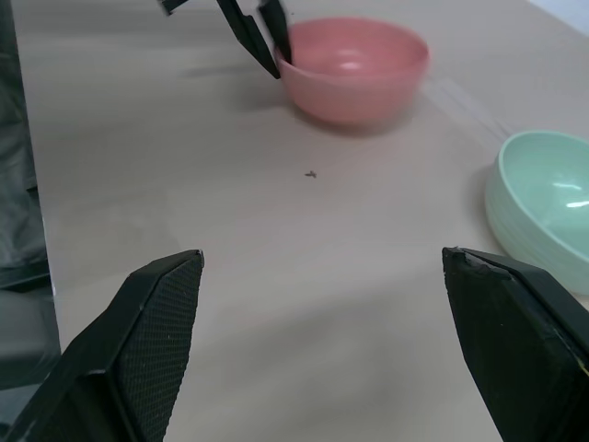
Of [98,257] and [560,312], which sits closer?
[560,312]

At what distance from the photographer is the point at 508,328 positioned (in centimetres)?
6.9

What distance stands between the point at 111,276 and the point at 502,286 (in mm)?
209

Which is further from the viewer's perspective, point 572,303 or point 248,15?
point 248,15

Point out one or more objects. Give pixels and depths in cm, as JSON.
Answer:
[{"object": "pink bowl", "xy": [354, 64], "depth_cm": 35.9}]

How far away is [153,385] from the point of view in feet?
0.220

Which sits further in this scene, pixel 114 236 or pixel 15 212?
pixel 15 212

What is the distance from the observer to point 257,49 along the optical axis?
0.911 feet

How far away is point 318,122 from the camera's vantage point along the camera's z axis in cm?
32.3

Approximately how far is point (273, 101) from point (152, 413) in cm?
30.0

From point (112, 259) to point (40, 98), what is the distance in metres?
0.184

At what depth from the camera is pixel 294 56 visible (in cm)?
33.5

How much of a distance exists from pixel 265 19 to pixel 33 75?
21.6cm

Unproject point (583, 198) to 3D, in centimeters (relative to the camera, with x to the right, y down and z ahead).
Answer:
(23.6, -1.8, 28.8)

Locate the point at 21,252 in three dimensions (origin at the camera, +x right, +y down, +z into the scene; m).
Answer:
(-0.639, 0.076, 0.856)

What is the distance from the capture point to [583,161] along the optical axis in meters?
0.286

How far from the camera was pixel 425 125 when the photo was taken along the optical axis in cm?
34.8

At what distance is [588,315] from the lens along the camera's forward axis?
6.2 cm
